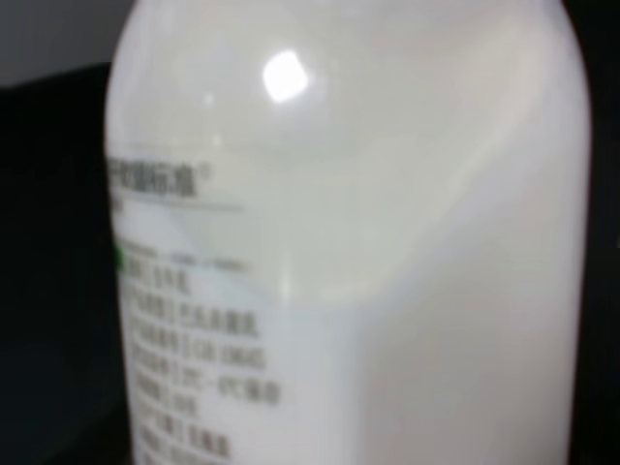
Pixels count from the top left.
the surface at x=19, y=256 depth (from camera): 15 in
